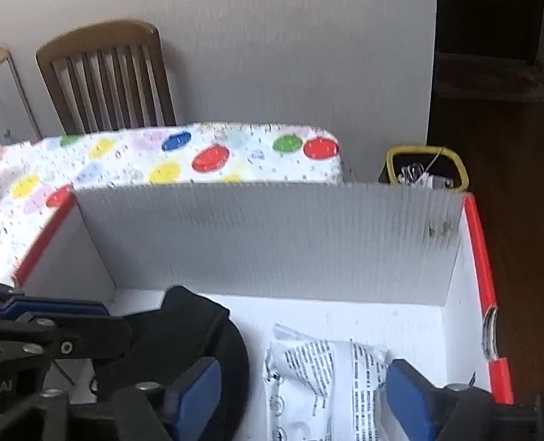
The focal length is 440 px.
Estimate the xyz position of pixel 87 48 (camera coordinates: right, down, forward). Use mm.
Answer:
(-536, -504, 1132)

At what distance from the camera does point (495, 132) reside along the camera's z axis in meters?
1.864

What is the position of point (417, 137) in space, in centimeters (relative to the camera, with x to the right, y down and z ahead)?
(43.9, -26.1, 128.4)

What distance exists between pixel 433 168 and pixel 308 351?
3.738ft

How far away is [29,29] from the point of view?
1120 millimetres

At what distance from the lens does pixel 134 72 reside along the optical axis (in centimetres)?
116.9

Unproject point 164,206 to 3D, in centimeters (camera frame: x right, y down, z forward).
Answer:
(-7.3, -1.0, 29.5)

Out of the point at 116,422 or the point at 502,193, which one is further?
the point at 502,193

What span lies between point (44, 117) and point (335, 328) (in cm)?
138.0

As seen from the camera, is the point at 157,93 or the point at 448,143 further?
the point at 448,143

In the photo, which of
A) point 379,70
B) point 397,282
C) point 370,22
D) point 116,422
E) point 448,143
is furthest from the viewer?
point 448,143

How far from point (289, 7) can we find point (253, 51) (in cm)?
16.1

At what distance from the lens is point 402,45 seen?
43.37 inches

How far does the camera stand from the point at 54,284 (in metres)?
0.275

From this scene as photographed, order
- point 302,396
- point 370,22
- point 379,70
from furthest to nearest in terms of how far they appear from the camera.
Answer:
point 379,70 → point 370,22 → point 302,396

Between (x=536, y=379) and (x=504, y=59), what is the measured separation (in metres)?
2.300

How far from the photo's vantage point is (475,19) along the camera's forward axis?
7.685 feet

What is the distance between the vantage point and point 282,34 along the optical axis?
1121 mm

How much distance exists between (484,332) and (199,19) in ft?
3.745

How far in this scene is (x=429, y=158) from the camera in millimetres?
1268

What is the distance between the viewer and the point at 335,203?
269 mm

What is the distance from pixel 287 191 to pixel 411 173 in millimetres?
1059

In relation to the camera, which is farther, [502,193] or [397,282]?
[502,193]
